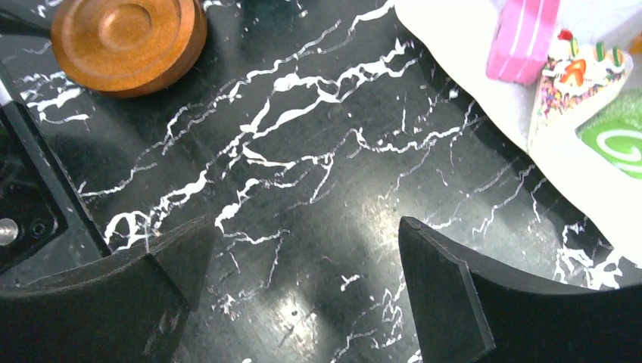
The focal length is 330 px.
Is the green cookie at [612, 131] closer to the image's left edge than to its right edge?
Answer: No
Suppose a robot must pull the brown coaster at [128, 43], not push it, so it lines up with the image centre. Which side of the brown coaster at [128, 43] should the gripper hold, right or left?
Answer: Right
